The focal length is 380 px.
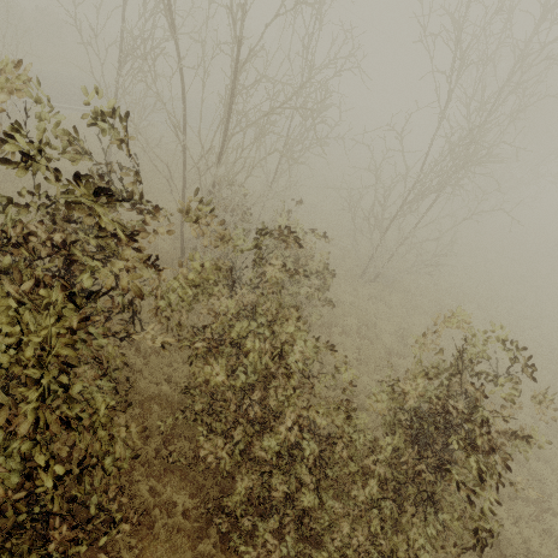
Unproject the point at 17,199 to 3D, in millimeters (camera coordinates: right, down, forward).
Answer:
(-8929, -2718, 12617)

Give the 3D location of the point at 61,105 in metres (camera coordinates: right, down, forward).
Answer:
(-11.92, -9.50, 20.43)

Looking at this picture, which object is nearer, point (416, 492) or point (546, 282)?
point (416, 492)

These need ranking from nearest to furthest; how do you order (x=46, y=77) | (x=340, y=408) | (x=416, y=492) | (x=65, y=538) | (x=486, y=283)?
(x=65, y=538) < (x=416, y=492) < (x=340, y=408) < (x=486, y=283) < (x=46, y=77)

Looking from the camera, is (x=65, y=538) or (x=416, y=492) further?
(x=416, y=492)

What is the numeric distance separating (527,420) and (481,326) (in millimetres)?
4577

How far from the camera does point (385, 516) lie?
5748 mm

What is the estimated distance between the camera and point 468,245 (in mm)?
24063

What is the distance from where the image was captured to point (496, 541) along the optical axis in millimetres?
8693

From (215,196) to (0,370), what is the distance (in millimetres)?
8496

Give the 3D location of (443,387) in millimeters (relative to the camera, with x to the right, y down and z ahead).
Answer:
(2351, 1574, 5697)

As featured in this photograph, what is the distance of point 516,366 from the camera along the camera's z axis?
14.3 metres

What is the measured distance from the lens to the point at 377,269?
49.8ft

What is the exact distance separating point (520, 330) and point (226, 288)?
16.0 metres

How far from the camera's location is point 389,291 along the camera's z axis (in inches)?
644

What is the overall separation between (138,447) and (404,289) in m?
12.9

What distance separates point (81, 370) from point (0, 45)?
3255 cm

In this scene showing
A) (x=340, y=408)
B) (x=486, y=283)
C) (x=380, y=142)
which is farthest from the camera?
(x=380, y=142)

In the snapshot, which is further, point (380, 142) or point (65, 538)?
point (380, 142)

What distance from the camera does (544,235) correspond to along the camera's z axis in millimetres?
34304

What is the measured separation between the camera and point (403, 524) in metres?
5.62

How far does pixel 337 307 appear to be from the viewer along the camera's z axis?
12951mm
